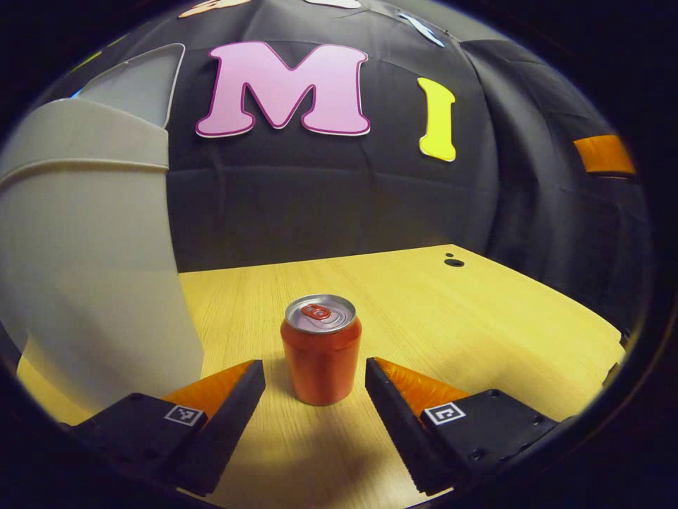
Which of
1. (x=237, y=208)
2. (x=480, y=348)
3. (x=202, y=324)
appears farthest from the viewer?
(x=237, y=208)

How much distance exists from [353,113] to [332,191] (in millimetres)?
212

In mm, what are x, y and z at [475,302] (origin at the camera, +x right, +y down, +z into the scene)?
(268, 102, 372)

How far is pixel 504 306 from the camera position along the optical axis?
350mm

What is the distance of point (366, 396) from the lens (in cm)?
19.3

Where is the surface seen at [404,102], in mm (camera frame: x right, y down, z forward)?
(173, -425, 420)

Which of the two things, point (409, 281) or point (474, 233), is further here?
point (474, 233)

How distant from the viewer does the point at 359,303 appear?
0.378 m

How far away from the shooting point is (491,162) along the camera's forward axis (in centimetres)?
57.7

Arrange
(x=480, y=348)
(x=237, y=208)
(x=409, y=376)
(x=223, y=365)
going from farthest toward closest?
(x=237, y=208), (x=480, y=348), (x=223, y=365), (x=409, y=376)

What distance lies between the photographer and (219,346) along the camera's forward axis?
0.833 ft

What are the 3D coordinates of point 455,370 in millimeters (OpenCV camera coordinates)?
(151, 162, 221)

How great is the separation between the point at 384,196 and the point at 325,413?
51.0cm

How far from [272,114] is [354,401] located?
53.6 centimetres

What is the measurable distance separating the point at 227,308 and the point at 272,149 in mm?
357

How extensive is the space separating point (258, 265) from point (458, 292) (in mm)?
456

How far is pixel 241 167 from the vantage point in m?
0.390

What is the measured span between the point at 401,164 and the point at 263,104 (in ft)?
1.153

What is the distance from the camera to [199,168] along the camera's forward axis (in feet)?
1.171

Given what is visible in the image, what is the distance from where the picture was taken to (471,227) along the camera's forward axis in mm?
674

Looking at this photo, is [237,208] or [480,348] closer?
[480,348]

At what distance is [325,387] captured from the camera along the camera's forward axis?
16.7 cm

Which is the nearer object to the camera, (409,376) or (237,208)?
(409,376)
